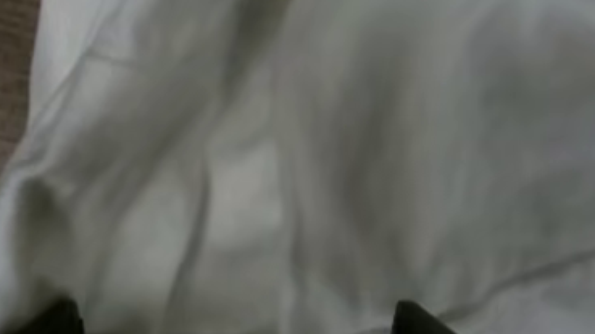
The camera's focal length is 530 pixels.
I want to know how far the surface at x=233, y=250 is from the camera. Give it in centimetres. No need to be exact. 12 centimetres.
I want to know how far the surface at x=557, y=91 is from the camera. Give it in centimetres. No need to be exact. 12 centimetres.
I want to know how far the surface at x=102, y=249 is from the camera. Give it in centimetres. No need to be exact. 11 centimetres.
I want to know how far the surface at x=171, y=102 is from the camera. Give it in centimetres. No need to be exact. 10 centimetres.
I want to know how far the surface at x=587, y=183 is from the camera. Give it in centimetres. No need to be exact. 12 centimetres.
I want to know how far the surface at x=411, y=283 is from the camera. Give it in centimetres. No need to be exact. 12 centimetres.
